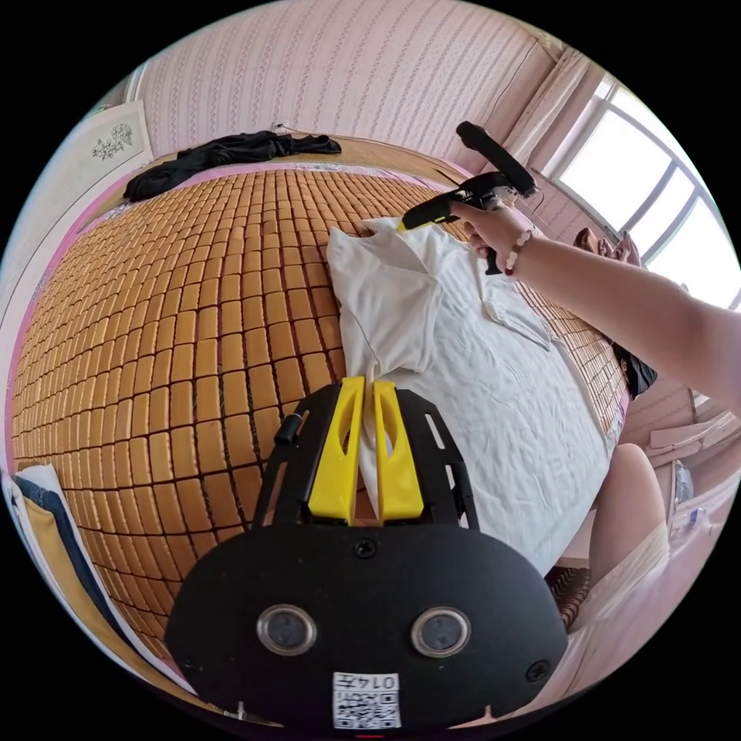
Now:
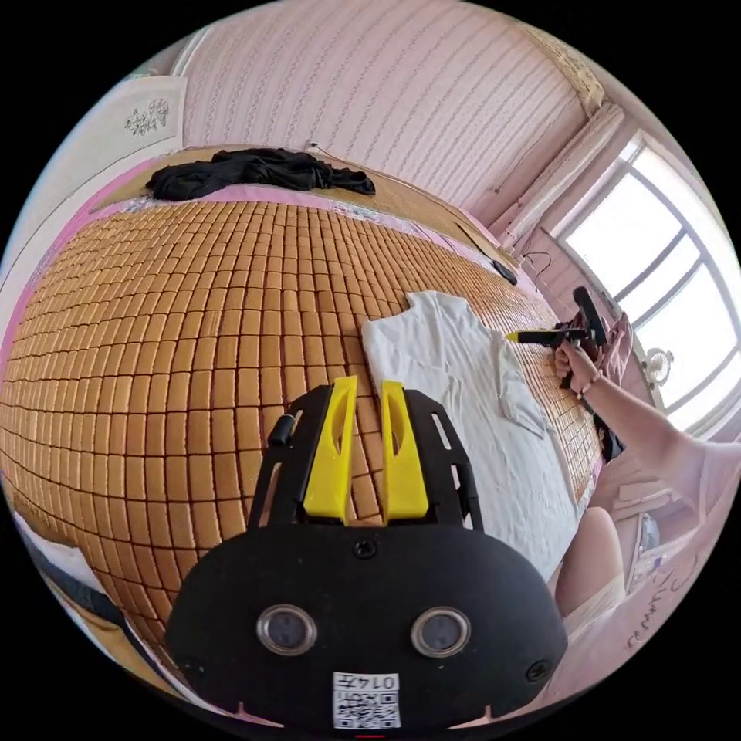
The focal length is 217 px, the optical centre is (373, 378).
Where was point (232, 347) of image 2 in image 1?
[183, 273]
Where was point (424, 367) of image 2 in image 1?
[375, 265]
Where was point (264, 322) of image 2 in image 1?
[212, 251]
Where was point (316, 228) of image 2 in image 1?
[272, 182]
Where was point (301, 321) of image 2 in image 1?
[245, 244]
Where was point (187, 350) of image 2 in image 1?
[150, 286]
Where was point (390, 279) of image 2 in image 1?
[346, 207]
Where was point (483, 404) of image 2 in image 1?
[457, 302]
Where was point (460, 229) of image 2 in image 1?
[440, 174]
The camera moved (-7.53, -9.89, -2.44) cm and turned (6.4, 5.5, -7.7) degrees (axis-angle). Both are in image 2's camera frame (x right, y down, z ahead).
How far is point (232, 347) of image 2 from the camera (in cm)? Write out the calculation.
Same point in image 1: (183, 273)
Lens distortion: too large to triangulate
Depth by eye ≈ 19.2 cm
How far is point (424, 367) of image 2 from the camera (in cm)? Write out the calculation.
Same point in image 1: (375, 265)
Lens distortion: too large to triangulate
Depth by eye ≈ 29.2 cm
